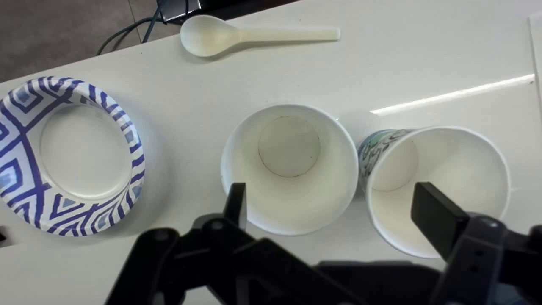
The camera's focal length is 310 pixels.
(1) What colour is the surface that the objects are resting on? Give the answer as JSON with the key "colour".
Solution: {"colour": "white"}
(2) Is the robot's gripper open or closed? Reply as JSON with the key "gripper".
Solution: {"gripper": "open"}
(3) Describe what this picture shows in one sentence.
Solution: A black gripper reaches over a white surface holding two white cups, a blue-and-white patterned paper bowl and a pale spoon.
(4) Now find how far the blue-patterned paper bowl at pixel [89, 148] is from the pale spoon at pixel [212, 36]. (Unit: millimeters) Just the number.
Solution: 171
